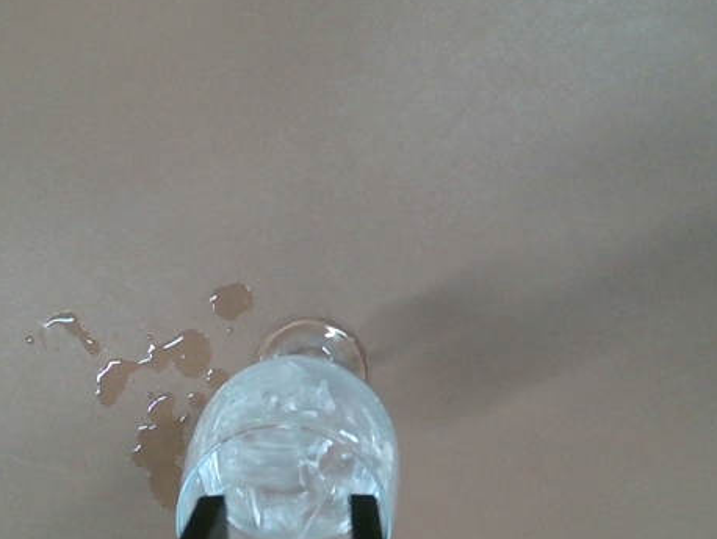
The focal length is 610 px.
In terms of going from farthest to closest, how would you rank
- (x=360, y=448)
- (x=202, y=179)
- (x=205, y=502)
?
(x=202, y=179)
(x=360, y=448)
(x=205, y=502)

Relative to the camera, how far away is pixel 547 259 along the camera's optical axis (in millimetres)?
370

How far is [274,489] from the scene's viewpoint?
16.9cm

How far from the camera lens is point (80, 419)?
36.8 cm

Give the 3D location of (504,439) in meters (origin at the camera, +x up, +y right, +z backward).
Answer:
(-0.106, 0.091, -0.377)

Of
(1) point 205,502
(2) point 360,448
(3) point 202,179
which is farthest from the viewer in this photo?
(3) point 202,179

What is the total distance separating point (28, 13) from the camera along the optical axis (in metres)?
0.351

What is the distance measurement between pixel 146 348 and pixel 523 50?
0.937 feet

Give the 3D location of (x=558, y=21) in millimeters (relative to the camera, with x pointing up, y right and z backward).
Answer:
(142, 114, -361)

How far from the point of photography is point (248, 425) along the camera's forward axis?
0.169 meters

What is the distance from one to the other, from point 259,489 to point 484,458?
0.788 feet

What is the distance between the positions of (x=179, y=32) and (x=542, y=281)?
0.853ft

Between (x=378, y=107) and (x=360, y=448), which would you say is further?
(x=378, y=107)

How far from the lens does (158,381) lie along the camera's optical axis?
368 millimetres

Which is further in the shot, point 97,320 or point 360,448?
point 97,320

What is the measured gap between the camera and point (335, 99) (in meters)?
0.360

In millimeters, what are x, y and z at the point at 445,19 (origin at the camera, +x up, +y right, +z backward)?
(143, 49, -359)

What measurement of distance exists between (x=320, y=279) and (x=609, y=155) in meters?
0.185

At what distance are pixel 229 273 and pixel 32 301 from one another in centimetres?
12.5

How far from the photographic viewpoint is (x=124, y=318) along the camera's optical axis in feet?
1.196

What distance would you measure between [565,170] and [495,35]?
0.088 meters

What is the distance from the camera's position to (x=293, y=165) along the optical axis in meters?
0.362

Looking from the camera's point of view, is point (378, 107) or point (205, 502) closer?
point (205, 502)
